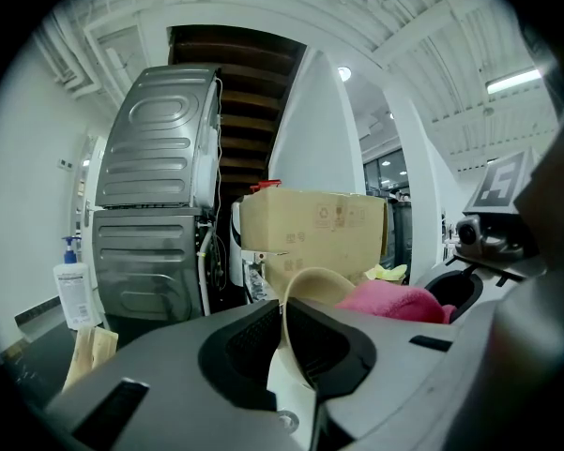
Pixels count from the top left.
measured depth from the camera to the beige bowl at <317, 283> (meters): 0.139
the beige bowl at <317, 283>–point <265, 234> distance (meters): 0.239
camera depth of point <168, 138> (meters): 0.445
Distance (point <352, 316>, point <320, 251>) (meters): 0.351
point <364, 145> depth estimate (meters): 3.771
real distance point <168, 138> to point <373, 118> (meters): 4.308
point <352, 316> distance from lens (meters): 0.065
